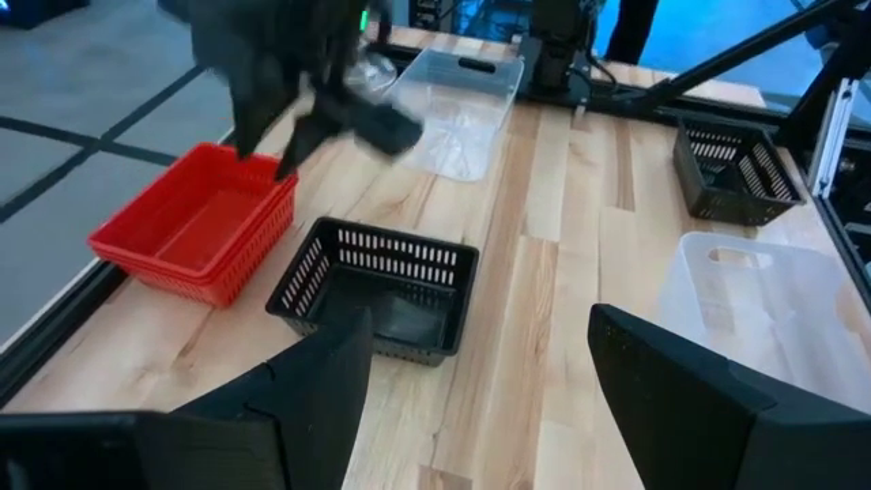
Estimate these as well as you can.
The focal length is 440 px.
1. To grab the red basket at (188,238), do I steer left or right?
left
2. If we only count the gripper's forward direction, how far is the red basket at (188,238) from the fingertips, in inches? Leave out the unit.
13.0
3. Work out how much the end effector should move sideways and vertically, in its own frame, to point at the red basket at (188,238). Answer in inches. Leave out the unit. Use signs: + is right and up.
[-10.6, -3.5]
